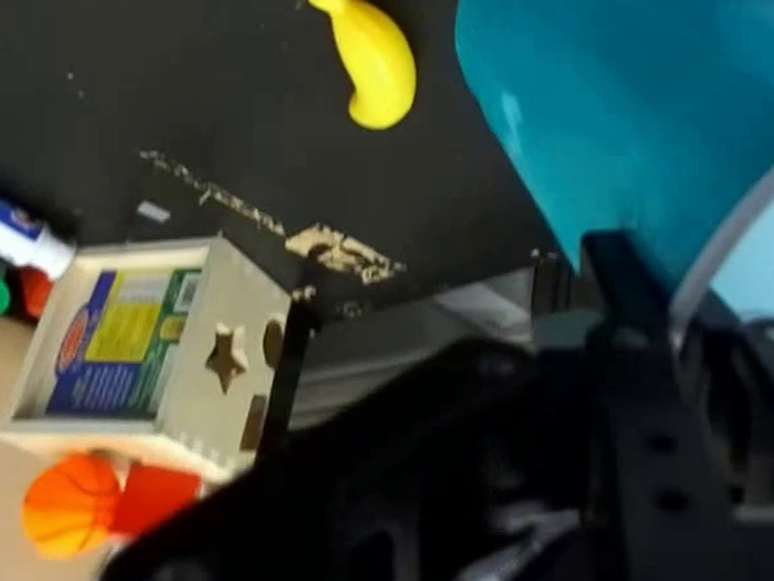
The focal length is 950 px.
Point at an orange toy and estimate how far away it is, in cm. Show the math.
Location: (72, 497)
Edges: (52, 467), (93, 549)
Apparent size = √((93 - 52)² + (549 - 467)²) = 92 px
Physical size ≈ 6.5 cm
Depth = focal length · physical size / apparent size = 950 · 6.5 / 92 = 67.1 cm
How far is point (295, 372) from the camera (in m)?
0.792
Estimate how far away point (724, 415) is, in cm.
12.4
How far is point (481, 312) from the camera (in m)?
0.738
